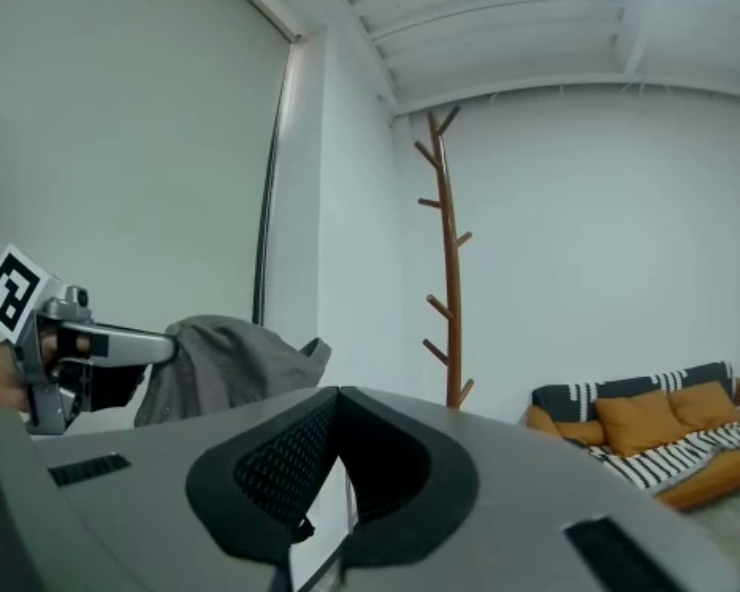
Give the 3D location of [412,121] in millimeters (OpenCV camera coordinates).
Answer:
(354, -1330, 1542)

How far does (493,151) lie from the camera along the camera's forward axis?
134.9 cm

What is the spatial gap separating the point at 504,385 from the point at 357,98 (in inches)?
73.15

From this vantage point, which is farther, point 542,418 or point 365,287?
point 542,418

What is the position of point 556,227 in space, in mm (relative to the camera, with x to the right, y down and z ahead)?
(1142, -381, 1225)

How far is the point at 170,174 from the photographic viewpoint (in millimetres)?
466

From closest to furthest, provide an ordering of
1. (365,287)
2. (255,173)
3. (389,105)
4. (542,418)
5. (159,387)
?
(159,387) → (255,173) → (365,287) → (542,418) → (389,105)

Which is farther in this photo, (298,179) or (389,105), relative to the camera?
(389,105)

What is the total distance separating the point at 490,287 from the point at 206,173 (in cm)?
152.8

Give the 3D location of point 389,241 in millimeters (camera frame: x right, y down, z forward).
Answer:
(111, -309, 1336)

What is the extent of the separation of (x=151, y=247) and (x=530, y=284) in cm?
173.3

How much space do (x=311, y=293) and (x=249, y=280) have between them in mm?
234

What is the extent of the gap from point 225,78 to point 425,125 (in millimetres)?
1443

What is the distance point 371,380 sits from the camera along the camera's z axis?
106.6 centimetres

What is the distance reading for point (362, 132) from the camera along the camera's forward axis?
1036 mm

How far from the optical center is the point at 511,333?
136.4cm

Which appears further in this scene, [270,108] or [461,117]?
[461,117]

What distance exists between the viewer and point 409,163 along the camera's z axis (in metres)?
1.56

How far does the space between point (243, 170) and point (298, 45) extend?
83.7 centimetres

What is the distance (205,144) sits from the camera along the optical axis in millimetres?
542

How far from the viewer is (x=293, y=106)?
2.509 feet

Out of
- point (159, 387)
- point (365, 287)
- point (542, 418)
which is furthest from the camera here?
point (542, 418)

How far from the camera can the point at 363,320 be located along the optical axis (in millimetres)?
998
